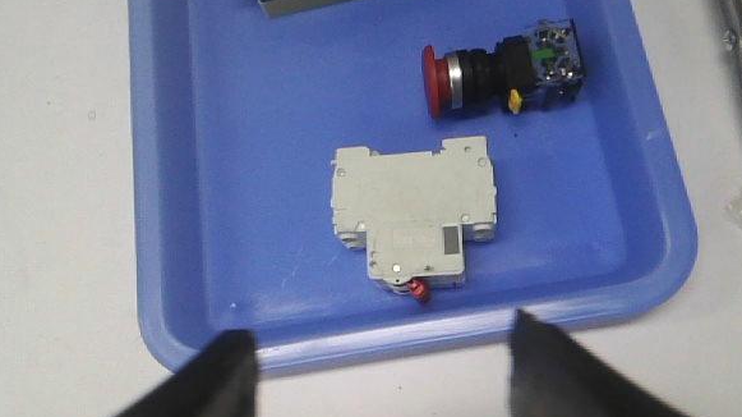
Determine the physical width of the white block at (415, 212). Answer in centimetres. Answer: The white block at (415, 212) measures 7.5 centimetres across.
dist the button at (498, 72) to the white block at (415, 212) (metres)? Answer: The 3D distance between the button at (498, 72) and the white block at (415, 212) comes to 0.085 metres.
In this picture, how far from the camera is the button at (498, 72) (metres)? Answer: The depth of the button at (498, 72) is 0.312 metres.
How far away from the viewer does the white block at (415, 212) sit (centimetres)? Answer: The white block at (415, 212) has a depth from the camera of 28.9 centimetres.
